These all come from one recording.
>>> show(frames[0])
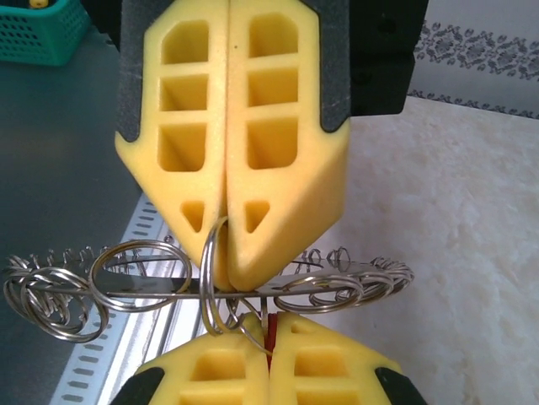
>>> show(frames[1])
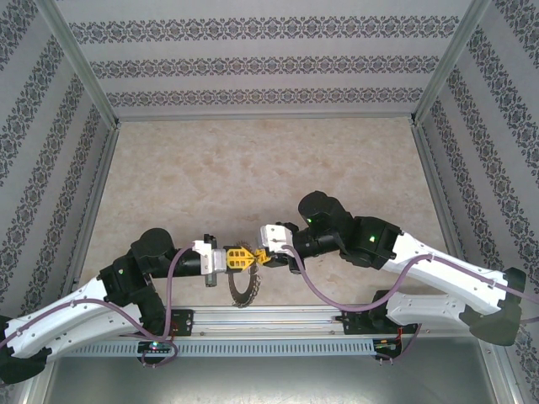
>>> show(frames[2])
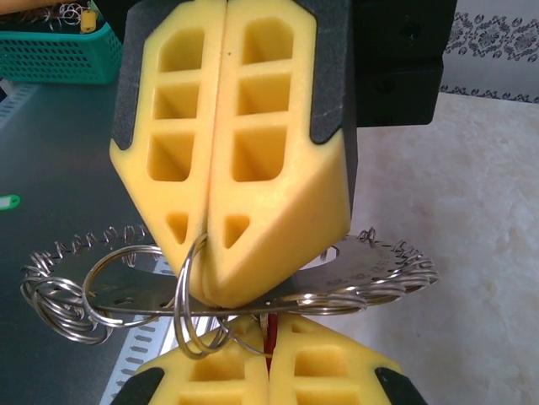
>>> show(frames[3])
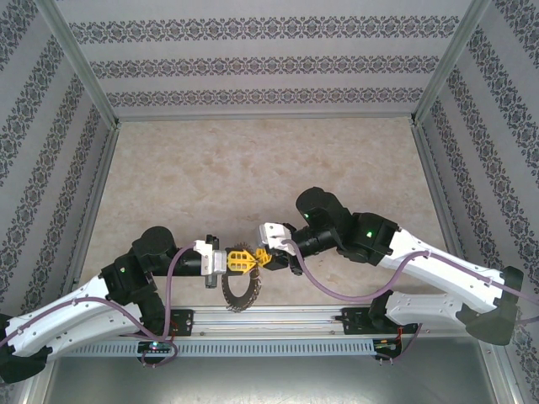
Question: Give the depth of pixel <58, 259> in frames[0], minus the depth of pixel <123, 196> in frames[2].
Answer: -8.4 cm

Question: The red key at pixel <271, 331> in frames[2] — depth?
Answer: about 7.9 cm

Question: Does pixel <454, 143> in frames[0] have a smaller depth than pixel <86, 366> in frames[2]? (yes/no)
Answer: no

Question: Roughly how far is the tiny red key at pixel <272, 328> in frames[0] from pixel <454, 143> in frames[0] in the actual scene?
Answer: about 58.6 cm

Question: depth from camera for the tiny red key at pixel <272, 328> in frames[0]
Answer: about 8.0 cm

